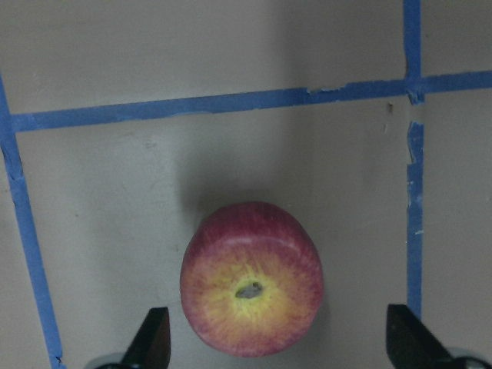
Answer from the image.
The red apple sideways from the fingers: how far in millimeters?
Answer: 11 to the left
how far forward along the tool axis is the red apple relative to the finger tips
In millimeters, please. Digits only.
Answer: 6
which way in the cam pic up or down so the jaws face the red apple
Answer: up
